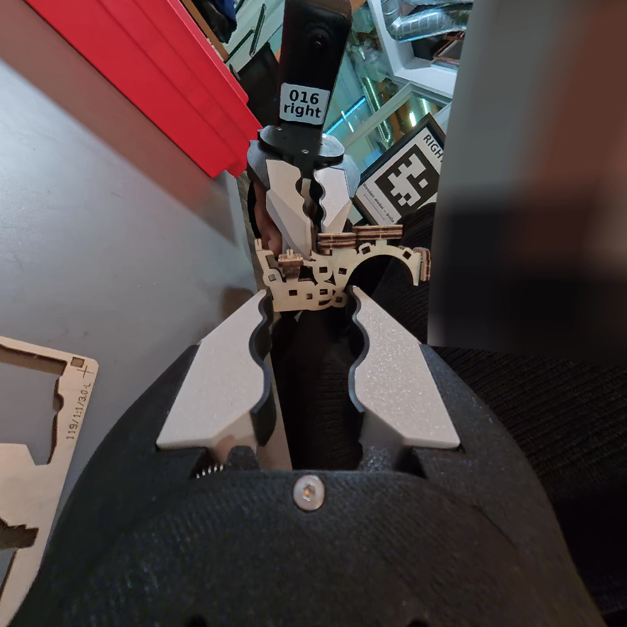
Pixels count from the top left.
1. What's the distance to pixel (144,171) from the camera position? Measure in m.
0.248 metres.
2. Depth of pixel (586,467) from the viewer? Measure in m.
0.168 metres.
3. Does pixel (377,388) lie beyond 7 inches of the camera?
Nope.
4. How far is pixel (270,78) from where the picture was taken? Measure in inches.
80.5 inches.
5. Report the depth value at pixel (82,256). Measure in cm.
14.6 centimetres.
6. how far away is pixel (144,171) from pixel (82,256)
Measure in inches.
5.8 inches.
